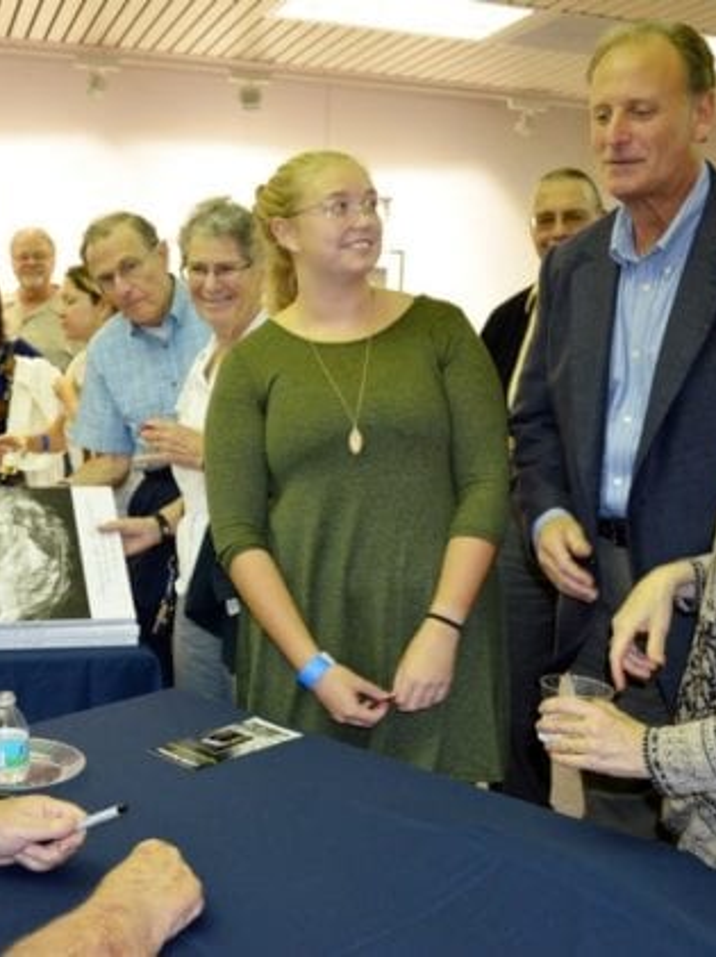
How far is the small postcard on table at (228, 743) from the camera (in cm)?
174.4
